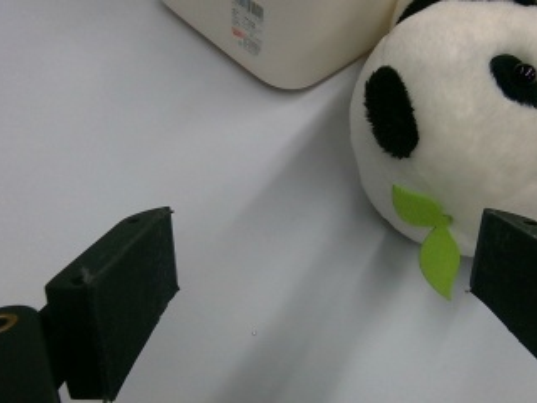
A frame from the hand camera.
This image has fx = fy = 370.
1. How far does the camera sit from the panda in inches? Digits only.
6
2. What depth does the camera see the black ear near (386, 99) at in inches? Digits only.
6
